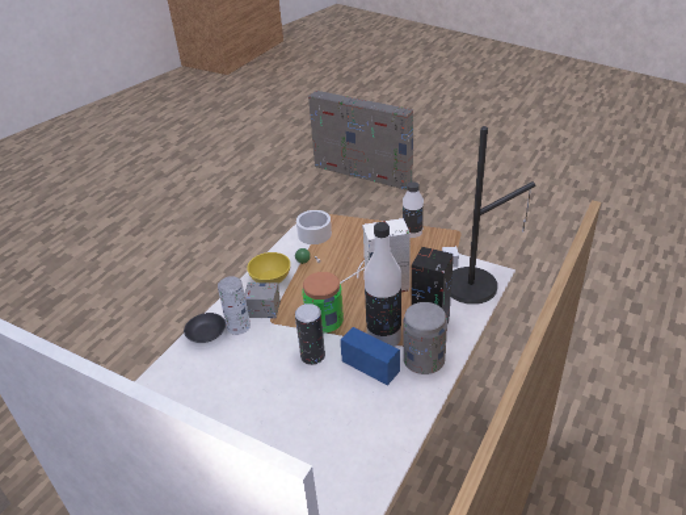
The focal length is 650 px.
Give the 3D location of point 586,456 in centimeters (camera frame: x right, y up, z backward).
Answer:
(71.1, -57.9, -188.0)

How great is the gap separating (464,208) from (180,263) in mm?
1262

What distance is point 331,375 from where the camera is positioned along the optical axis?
1357 mm

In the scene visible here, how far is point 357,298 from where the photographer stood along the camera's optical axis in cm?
153.5

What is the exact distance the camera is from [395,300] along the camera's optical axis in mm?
1326

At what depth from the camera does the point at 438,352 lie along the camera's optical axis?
1.306 metres

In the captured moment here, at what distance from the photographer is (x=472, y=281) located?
1524mm

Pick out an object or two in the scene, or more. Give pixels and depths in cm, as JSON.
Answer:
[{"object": "bottle", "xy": [413, 209], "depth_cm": 165.2}, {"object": "jar", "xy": [325, 298], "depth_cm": 138.8}, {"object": "bowl", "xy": [205, 327], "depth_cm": 148.3}]

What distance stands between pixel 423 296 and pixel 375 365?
0.581 feet

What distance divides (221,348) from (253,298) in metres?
0.131

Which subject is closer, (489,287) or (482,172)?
(482,172)

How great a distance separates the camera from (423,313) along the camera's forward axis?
1.296m

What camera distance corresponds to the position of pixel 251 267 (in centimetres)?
160.1

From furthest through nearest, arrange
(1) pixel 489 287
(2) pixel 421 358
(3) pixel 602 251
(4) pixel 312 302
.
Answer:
(3) pixel 602 251 > (1) pixel 489 287 > (4) pixel 312 302 > (2) pixel 421 358

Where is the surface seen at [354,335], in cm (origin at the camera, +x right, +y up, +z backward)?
(2.5, -16.2, -134.6)

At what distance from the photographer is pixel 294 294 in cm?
155.8

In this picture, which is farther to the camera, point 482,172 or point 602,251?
point 602,251

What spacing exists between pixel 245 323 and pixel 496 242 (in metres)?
1.517
